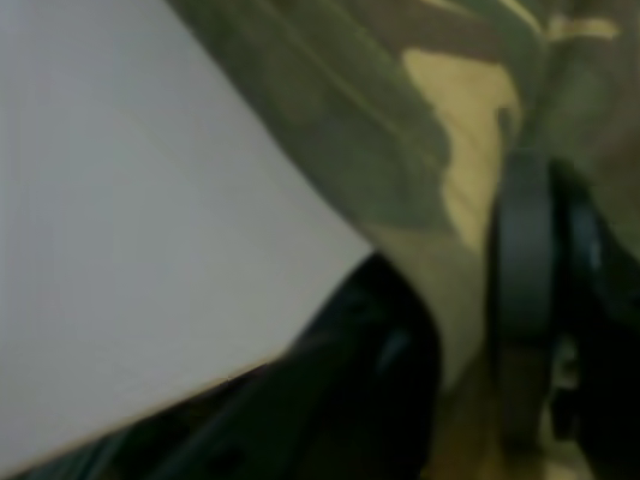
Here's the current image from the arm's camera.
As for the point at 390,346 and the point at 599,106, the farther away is the point at 599,106.
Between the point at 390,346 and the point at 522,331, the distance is 2 centimeters.
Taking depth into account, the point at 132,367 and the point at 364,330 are 14 centimeters apart.
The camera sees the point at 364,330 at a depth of 8 centimeters.
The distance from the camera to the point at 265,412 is 7 centimeters.
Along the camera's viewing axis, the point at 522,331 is 9 centimeters out.
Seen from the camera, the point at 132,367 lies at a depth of 21 centimeters.
